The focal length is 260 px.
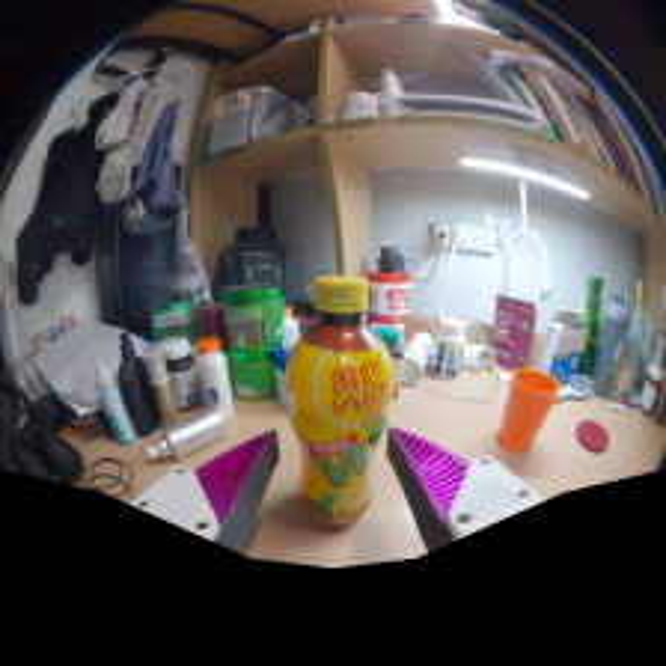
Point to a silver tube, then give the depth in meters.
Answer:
(179, 435), 0.241 meters

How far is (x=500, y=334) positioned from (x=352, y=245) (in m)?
0.387

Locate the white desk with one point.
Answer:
[563, 459]

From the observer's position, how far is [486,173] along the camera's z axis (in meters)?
0.532

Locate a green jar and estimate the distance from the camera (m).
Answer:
(254, 322), 0.360 m

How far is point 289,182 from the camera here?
0.756m

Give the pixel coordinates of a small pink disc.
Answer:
(593, 438)

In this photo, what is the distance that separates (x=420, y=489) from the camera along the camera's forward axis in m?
0.085

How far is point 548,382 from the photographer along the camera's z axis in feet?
0.851

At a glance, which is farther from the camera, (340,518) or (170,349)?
(170,349)

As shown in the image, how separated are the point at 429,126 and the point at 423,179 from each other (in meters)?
0.351

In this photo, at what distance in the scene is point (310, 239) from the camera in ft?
2.576

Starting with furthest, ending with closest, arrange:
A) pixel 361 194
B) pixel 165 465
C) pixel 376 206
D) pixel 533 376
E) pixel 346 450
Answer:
pixel 376 206, pixel 361 194, pixel 533 376, pixel 165 465, pixel 346 450

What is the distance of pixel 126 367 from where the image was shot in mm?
243

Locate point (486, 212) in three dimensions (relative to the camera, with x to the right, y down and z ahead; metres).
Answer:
(0.419, -0.329, 0.571)

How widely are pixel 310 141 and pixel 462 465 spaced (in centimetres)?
54.3

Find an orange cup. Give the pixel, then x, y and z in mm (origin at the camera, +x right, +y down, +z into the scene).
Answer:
(527, 405), at (231, 89, 236)

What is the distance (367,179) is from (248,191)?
37.8cm

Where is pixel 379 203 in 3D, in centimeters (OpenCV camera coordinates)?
(13.0, -37.3, 68.7)

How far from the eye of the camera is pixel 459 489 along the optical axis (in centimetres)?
7.5

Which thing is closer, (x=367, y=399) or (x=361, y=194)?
(x=367, y=399)

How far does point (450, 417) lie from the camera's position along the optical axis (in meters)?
0.349
